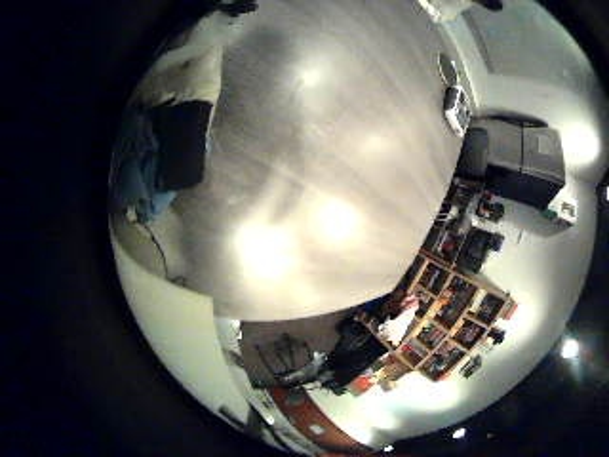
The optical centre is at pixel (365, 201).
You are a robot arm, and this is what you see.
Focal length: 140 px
Operator: Guess how far the spot at (448, 174) is from the lens. Give it in mm.
Robot: 545 millimeters.
Operator: Of the spot at (413, 307) and the spot at (429, 237), which one is farther from the camera?
Robot: The spot at (429, 237).
Operator: Can you tell how far the spot at (271, 147) is from the camera? Give it in mm.
Robot: 164 millimeters.
Operator: From the camera, how far is the spot at (259, 122)? Give it in mm.
Robot: 145 millimeters.
Operator: How far is the spot at (410, 179) from me, looking through this camera? Give it in mm.
Robot: 374 millimeters.
Operator: I want to know how far the spot at (404, 119) is from the camera. Give it in mm.
Robot: 304 millimeters.
Operator: How far apart are the spot at (410, 179) and the spot at (413, 307) in real space, point to point? Give it in mm.
Robot: 1382 millimeters.
